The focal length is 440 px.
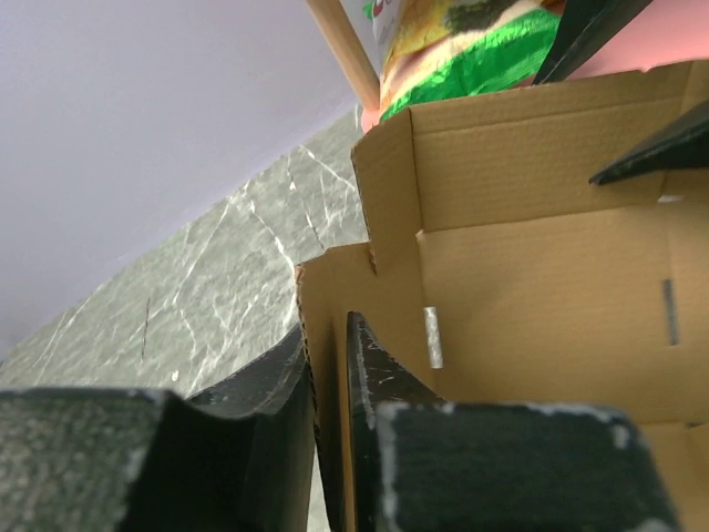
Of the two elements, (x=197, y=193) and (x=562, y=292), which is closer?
(x=562, y=292)

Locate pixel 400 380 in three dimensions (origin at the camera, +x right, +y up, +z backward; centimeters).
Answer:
(0.9, -2.2, -8.6)

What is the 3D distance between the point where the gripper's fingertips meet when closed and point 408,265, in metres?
0.054

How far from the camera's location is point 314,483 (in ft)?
0.893

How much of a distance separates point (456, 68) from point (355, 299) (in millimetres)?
265

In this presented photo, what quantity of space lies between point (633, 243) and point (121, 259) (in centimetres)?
63.9

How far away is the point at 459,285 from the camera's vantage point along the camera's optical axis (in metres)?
0.197

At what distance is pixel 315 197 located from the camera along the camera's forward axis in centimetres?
48.7

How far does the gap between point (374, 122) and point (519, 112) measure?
31.2 centimetres

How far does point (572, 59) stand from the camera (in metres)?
0.155

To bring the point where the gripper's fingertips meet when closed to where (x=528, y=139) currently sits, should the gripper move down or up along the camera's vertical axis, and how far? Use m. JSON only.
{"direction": "up", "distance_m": 0.070}

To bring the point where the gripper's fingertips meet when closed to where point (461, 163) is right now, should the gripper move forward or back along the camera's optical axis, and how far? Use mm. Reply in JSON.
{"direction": "forward", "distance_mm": 32}

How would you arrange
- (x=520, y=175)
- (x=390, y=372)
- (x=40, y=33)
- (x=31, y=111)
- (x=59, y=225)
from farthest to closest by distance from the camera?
(x=59, y=225) → (x=31, y=111) → (x=40, y=33) → (x=520, y=175) → (x=390, y=372)

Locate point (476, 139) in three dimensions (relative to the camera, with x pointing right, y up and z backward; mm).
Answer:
(51, 53, -177)

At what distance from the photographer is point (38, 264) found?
595 millimetres

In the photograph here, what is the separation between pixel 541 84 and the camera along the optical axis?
0.169 metres

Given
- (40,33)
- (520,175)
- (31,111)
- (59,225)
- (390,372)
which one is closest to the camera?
(390,372)

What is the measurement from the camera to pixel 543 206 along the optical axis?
0.185m

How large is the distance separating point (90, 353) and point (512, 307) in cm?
51.2

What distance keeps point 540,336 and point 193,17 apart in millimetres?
508

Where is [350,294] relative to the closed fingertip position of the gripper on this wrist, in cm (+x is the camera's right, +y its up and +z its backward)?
(0.5, 0.9, -0.4)

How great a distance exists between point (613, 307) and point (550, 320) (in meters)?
0.026

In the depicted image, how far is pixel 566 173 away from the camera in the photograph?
0.583 ft

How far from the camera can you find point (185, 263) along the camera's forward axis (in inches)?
21.28

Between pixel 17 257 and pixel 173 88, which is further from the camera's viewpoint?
pixel 17 257

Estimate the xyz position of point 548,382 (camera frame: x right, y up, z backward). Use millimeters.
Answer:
(87, -51, -191)
